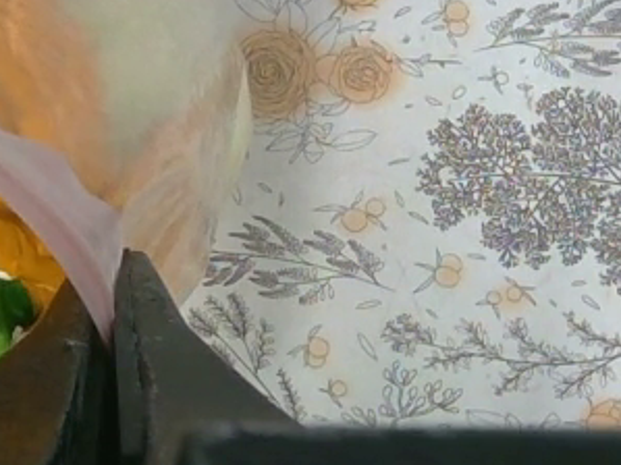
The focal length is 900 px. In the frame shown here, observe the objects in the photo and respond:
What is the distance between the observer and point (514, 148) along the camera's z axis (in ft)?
1.417

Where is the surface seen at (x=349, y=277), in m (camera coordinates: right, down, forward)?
(0.015, 0.020, 0.424)

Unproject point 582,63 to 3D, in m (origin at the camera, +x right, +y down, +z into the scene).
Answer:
(0.120, -0.078, 0.435)

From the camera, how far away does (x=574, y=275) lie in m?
0.435

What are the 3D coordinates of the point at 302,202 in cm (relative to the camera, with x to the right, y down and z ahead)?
(-0.6, -1.4, 42.1)

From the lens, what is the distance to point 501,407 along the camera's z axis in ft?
1.415

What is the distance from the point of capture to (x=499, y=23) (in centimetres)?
43.1

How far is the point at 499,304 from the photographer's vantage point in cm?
43.1

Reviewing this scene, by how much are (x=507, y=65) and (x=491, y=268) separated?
93mm

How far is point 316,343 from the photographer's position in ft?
1.385

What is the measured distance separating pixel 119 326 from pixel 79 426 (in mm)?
32

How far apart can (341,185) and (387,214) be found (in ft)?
0.080

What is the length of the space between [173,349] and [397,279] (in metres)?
0.329

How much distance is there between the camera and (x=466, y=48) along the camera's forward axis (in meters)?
0.430

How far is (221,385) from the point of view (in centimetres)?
9.2

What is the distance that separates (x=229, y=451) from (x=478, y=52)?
1.354 ft

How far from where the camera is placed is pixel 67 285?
12.3 cm
